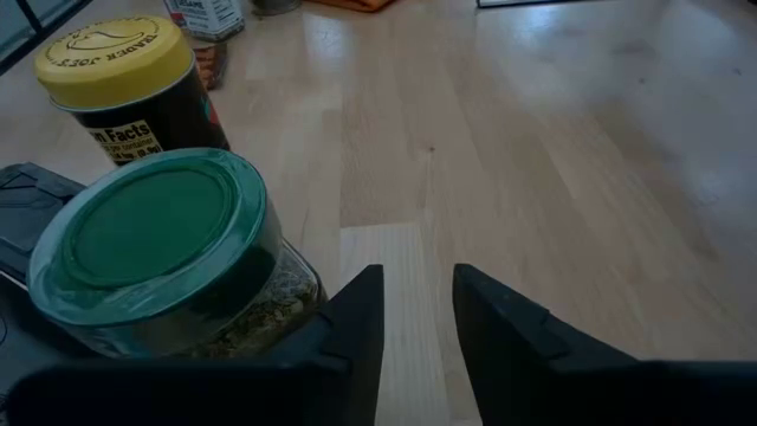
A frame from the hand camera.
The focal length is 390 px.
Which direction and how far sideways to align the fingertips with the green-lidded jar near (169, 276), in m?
Estimate: 0.047 meters to the left.
